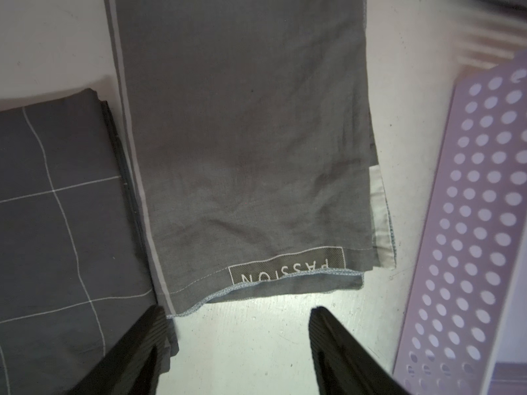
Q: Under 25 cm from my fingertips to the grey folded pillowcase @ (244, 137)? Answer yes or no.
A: Yes.
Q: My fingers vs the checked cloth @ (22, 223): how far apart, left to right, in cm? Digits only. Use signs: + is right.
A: -18.0
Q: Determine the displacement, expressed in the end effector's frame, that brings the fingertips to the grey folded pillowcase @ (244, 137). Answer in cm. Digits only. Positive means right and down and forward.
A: (0.8, -4.3, 12.7)
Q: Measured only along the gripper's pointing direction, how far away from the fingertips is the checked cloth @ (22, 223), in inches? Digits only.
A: 3.7
